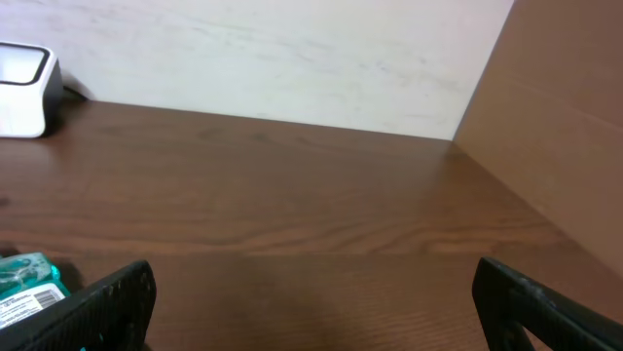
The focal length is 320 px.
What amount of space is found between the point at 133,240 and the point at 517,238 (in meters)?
0.464

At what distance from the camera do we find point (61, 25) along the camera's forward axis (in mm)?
462

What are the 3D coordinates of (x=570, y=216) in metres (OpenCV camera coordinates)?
(0.385, 0.063, 0.458)

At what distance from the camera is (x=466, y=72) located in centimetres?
63.0

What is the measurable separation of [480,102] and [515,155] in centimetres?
14.1

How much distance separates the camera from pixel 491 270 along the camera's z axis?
86 millimetres

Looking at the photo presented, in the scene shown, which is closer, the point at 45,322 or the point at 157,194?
the point at 45,322

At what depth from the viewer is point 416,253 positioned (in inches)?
13.95

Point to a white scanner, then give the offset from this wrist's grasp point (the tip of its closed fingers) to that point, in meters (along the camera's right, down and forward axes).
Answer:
(21, 90), offset (-0.340, -0.134, 0.276)

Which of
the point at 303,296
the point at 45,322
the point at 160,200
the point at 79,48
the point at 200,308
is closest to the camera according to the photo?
the point at 45,322

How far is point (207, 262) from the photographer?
28.6cm

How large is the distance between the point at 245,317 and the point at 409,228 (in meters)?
0.231

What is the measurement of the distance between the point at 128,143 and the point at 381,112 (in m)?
0.454

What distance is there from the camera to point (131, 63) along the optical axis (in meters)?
0.506

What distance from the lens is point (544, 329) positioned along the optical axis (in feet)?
0.220

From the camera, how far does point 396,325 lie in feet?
0.880

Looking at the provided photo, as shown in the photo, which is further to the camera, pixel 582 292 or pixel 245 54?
pixel 245 54

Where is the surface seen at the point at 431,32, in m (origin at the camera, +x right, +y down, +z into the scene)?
(0.225, -0.259, 0.575)
